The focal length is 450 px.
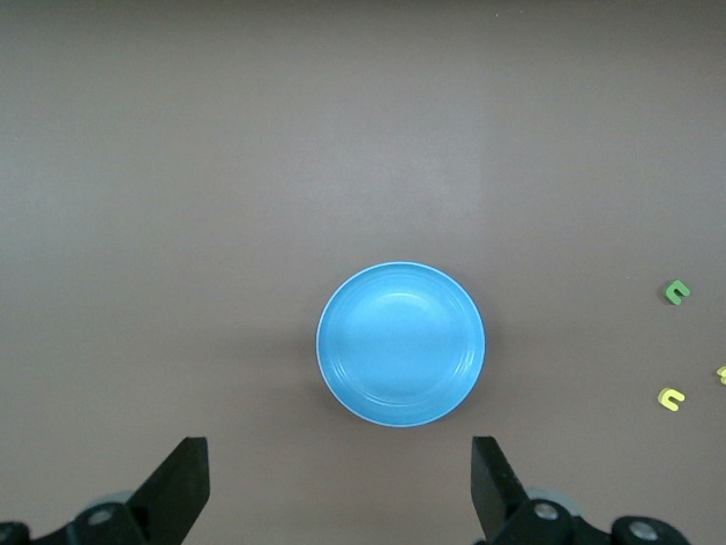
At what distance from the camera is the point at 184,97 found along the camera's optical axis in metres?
0.539

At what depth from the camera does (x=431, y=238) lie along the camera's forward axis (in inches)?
21.14

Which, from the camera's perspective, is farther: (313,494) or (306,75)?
(313,494)

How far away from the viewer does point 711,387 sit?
0.532 metres

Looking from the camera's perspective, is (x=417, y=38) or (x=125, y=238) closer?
(x=417, y=38)

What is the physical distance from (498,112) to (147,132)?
0.420 metres

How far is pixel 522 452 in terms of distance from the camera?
548mm

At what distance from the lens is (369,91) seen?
52.8 centimetres

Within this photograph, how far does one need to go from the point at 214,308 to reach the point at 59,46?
1.197 feet

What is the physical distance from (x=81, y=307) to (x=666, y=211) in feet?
2.378

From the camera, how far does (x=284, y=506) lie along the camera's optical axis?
0.569m

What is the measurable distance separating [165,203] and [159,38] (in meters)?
0.196

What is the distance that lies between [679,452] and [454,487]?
0.280 meters

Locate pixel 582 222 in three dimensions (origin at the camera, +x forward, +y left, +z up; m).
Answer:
(0.527, -0.261, 0.060)

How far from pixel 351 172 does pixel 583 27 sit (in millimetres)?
315

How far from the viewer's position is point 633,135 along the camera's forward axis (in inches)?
20.33

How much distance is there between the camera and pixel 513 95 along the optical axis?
0.519 meters

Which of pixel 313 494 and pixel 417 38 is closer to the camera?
pixel 417 38

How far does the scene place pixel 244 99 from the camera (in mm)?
536

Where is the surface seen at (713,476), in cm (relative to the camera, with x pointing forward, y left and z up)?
(53.9, -43.3, -25.1)

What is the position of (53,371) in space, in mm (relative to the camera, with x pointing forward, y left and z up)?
(572, 396, -126)
